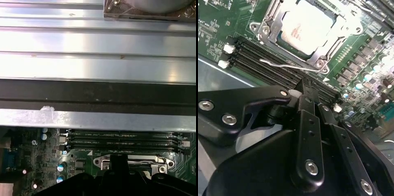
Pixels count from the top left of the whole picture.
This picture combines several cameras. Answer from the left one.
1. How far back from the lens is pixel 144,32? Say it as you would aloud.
Ten inches.
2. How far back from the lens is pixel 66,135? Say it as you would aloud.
Eight inches.
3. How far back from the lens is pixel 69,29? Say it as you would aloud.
Ten inches.
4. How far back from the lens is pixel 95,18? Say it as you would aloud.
Ten inches.
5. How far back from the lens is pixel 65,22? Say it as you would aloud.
Ten inches.
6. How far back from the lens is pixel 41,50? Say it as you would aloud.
Ten inches.
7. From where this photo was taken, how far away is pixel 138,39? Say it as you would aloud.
Ten inches.
